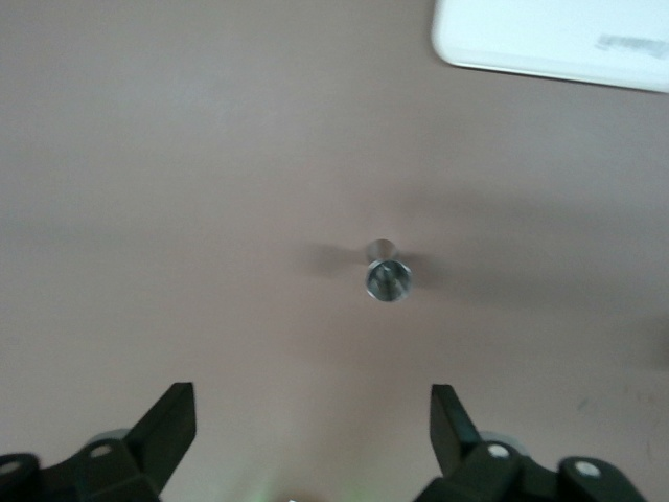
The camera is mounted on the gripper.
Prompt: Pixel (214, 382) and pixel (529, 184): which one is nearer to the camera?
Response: pixel (529, 184)

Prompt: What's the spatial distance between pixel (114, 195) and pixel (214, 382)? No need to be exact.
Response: 296 millimeters

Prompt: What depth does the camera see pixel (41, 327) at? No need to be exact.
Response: 582 millimeters

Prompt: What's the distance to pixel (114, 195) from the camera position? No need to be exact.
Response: 527 millimeters

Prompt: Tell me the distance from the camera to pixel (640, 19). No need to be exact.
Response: 453 millimeters

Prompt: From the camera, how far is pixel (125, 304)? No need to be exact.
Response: 567 millimeters

